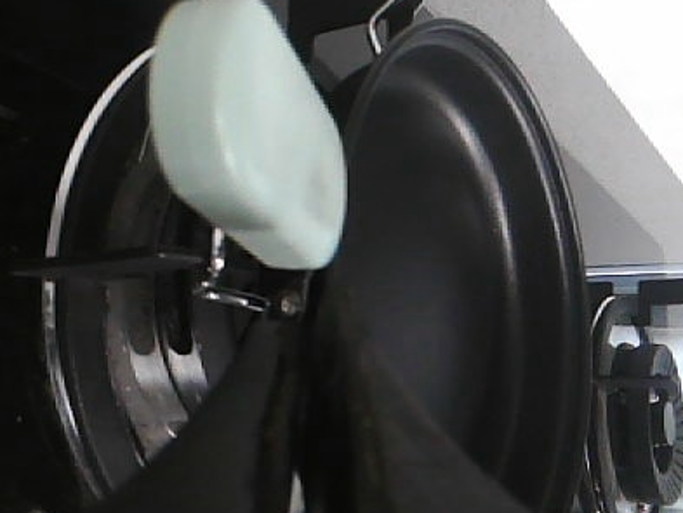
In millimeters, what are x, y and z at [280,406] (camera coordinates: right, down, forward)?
(-7, 16, 96)

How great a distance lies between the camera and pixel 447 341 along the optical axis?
292mm

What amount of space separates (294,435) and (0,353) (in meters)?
0.142

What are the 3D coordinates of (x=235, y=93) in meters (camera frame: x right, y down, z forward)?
(-0.014, -0.022, 0.112)

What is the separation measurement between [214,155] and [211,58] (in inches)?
0.50

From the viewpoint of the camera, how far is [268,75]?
0.399 ft

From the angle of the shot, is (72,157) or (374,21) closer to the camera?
(72,157)

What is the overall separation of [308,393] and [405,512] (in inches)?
1.54

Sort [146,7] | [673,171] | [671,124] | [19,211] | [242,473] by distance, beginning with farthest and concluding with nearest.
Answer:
1. [673,171]
2. [671,124]
3. [146,7]
4. [19,211]
5. [242,473]

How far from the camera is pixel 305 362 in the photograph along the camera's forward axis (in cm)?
11.0

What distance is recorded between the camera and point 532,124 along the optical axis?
0.299 metres

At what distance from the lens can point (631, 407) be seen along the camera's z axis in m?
0.592

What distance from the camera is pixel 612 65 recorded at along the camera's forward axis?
2.237 feet

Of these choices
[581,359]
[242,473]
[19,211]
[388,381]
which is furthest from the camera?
[581,359]

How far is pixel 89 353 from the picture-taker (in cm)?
22.2

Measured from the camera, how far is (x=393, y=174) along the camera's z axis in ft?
0.875

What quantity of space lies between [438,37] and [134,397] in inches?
5.27

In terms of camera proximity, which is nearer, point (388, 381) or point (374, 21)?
point (388, 381)

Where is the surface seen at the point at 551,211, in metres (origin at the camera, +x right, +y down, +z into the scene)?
(0.076, -0.017, 0.311)

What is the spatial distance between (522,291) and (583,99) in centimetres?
36.7

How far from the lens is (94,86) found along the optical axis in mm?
241

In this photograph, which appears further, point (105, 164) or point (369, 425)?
point (105, 164)
